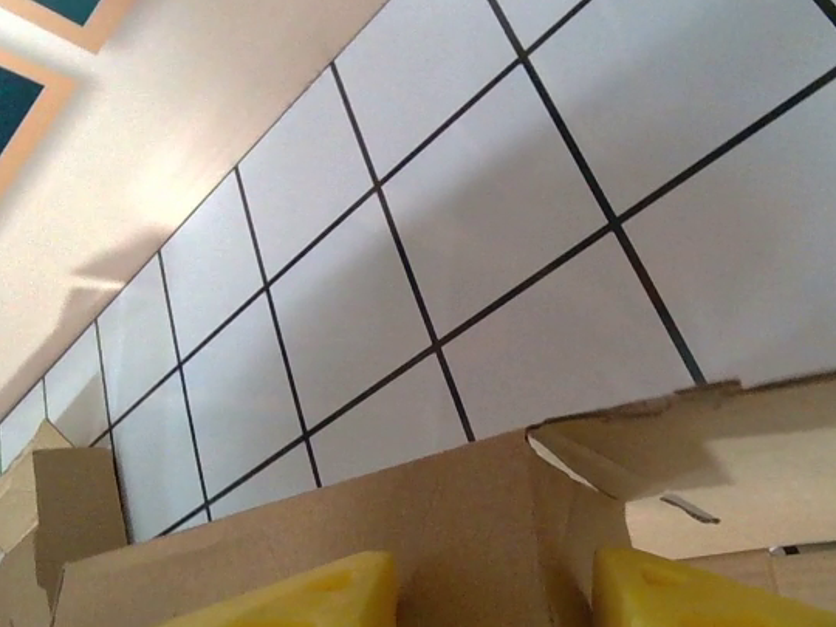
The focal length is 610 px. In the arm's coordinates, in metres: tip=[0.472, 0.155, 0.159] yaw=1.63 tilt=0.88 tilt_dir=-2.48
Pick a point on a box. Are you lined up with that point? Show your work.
Box: pixel (494, 582)
Spot straight below the gripper: (493, 582)
Error right in the picture: about 0.007 m
Error up in the picture: about 0.002 m
Picture right, in the arm's axes = (cos(yaw), sin(yaw)) = (cos(1.63), sin(1.63)) = (-0.059, 0.998)
Picture up, in the arm's axes = (-sin(yaw), cos(yaw)) = (-0.998, -0.059)
Move = error right * picture right + error up * picture up = 0.007 * (-0.059, 0.998) + 0.002 * (-0.998, -0.059) = (-0.002, 0.007) m
Target = tip + move = (0.472, 0.155) + (-0.002, 0.007) = (0.470, 0.162) m
Distance to move = sqrt((-0.002)^2 + 0.007^2) = 0.007 m
Lined up (within 0.02 m)? 0.007 < 0.02, so yes
